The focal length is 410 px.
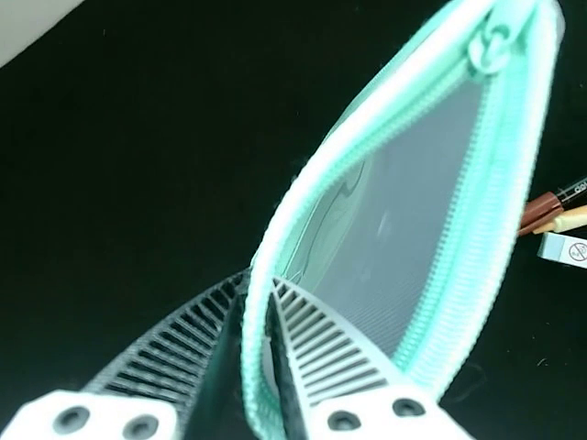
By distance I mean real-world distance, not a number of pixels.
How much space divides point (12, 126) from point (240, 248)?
1.050 ft

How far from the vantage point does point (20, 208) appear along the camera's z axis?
443mm

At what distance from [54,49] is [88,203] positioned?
0.171 metres

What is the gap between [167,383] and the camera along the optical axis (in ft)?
0.283

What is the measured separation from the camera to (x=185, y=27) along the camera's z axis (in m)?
0.372

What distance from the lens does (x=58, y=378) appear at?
406 millimetres

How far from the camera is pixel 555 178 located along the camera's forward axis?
0.256 m

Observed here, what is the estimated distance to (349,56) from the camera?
0.311 metres

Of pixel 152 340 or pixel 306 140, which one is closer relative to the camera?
pixel 152 340

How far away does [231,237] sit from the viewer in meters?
0.339

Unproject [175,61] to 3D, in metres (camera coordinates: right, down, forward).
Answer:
(-0.106, -0.143, 0.374)

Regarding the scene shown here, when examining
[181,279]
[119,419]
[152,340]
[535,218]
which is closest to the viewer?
[119,419]

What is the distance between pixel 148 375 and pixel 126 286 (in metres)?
0.317

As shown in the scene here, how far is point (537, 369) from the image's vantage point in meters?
0.253

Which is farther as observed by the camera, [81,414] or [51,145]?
[51,145]

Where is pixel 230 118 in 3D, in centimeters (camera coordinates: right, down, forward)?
(-5.2, -8.5, 34.6)

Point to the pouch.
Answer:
[404, 211]
